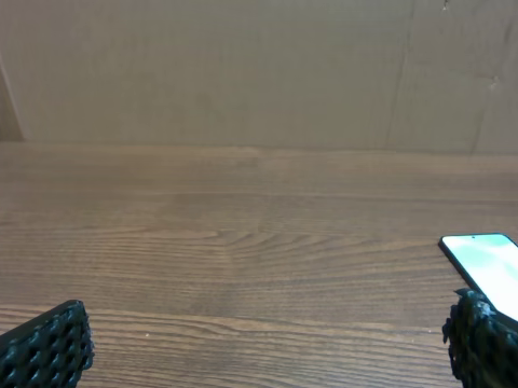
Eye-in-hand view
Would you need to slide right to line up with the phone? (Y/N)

Y

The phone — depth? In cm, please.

33.0 centimetres

